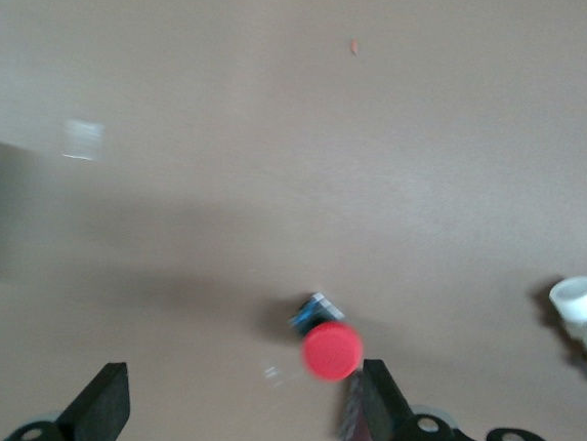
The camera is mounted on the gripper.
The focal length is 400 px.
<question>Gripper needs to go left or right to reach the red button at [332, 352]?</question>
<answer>right</answer>
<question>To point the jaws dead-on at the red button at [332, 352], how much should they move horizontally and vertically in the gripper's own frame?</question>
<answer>4.8 cm to the right, 3.0 cm down</answer>
